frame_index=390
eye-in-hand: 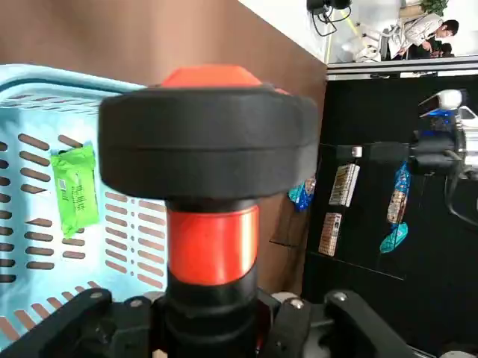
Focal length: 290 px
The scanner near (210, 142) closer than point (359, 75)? Yes.
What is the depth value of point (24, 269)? 39.3cm.
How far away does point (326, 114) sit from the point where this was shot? 127.3cm.
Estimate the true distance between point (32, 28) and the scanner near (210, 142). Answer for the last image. 42.7cm.
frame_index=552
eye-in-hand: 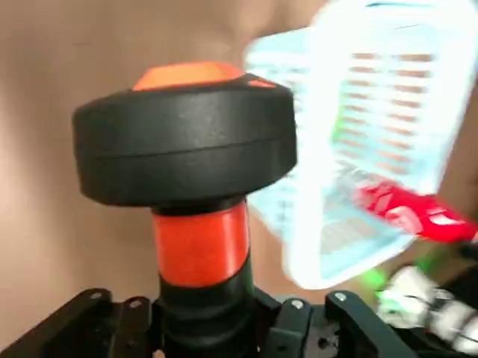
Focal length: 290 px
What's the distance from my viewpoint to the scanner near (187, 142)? 7.2cm.
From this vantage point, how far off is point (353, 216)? 47.4cm.
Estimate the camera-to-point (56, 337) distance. 8.8cm.
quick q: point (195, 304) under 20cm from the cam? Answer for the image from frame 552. Yes.
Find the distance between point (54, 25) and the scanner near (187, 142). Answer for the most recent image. 30.8cm.
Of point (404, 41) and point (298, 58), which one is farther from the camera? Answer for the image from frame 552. Point (404, 41).
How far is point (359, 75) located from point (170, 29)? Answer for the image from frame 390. 94.8cm.
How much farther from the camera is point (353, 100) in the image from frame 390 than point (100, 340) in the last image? 110.9cm.
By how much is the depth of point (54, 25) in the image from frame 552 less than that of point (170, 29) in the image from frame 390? 25.4cm.
